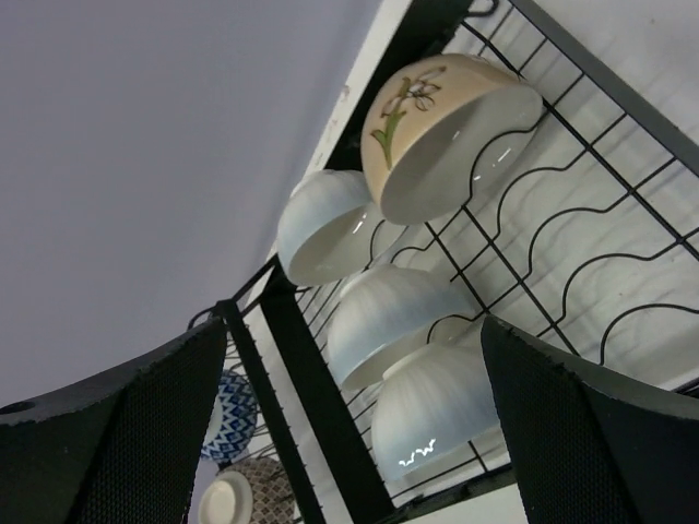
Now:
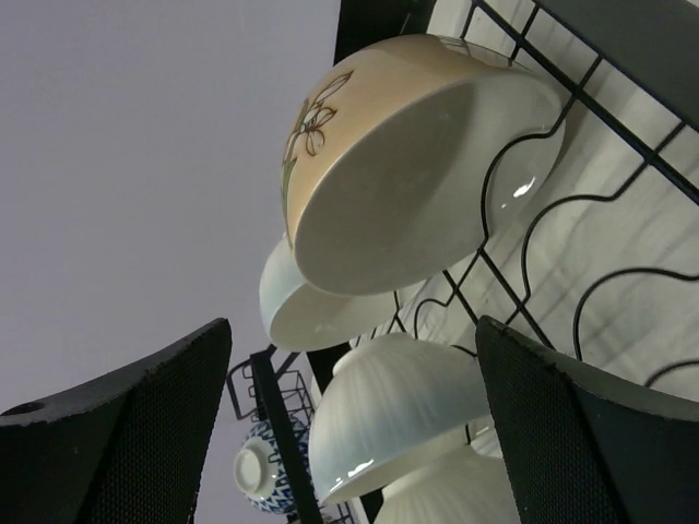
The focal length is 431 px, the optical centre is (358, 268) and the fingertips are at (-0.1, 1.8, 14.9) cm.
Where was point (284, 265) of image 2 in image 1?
[317, 203]
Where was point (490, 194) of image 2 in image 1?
[477, 169]
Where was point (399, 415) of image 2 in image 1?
[399, 314]
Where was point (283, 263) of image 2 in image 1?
[316, 201]
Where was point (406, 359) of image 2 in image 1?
[402, 279]
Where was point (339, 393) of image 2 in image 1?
[352, 304]
